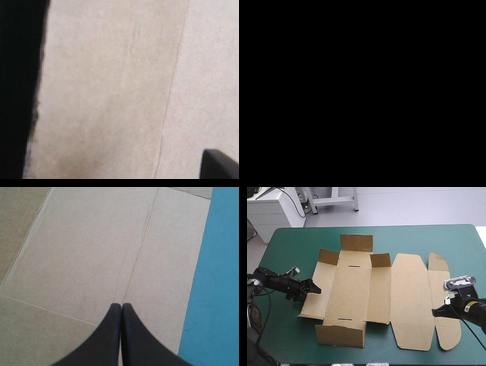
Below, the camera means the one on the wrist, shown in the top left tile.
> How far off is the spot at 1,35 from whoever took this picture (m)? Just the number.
0.111
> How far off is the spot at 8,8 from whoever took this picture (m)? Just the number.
0.110
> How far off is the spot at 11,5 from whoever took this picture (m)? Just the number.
0.111
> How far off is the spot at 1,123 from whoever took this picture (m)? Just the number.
0.119
